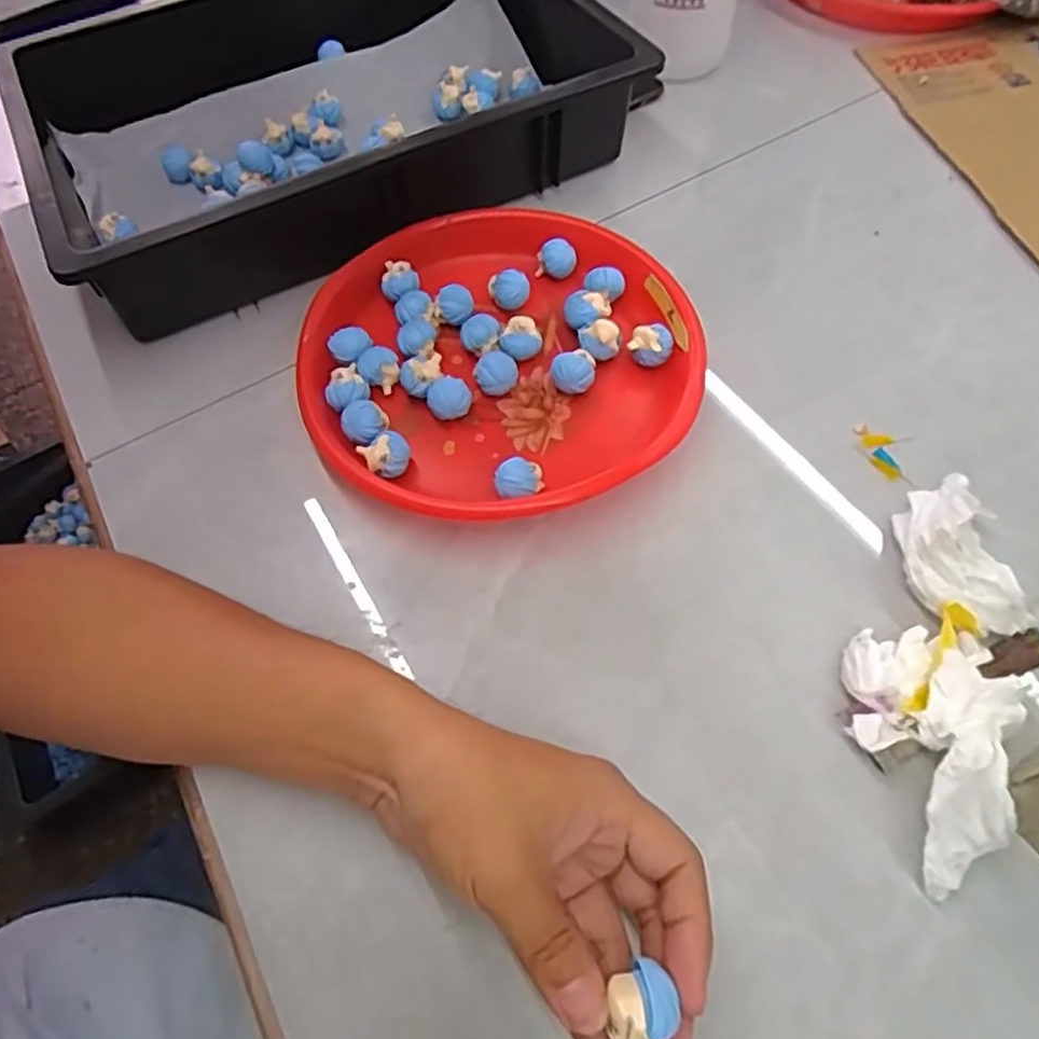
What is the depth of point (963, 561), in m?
0.38
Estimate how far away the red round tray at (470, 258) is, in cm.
49.4
